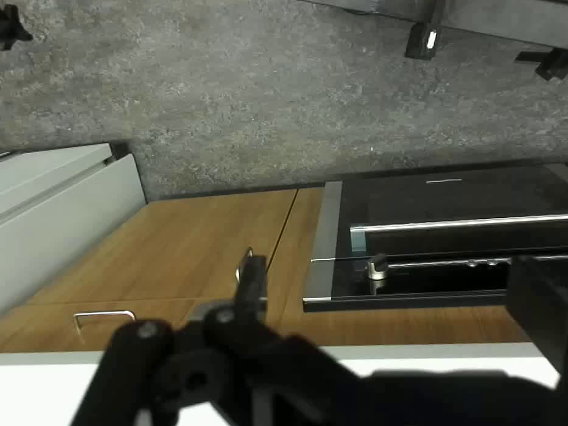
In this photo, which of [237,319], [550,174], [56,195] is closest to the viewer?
[237,319]

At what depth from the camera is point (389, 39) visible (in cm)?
123.2

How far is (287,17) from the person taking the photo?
4.135 feet

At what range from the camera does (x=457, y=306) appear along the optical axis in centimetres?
65.0

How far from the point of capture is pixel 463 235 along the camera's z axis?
789 millimetres

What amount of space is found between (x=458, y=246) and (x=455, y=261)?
0.163ft

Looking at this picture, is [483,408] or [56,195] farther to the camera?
[56,195]

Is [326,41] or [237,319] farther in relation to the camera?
[326,41]

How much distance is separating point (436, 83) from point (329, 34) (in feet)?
1.100

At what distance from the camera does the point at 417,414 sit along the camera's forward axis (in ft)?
0.244

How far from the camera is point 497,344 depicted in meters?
0.528

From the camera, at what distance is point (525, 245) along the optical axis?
0.758m

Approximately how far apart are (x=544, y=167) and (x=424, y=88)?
387 mm

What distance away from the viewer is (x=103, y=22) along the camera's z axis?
1369 mm

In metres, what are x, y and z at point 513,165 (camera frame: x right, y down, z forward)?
(0.673, -0.140, 1.288)

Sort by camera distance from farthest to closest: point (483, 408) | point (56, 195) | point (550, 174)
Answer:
point (56, 195) > point (550, 174) > point (483, 408)

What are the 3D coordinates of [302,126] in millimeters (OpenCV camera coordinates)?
(57, -269, 1389)

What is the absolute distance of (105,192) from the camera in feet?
4.362

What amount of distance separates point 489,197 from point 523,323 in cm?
82.3

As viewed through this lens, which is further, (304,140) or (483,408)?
(304,140)

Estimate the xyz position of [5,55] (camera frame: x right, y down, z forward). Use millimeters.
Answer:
(-891, -507, 1465)

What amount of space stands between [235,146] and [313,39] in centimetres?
41.6

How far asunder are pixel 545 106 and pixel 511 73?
13.4 centimetres
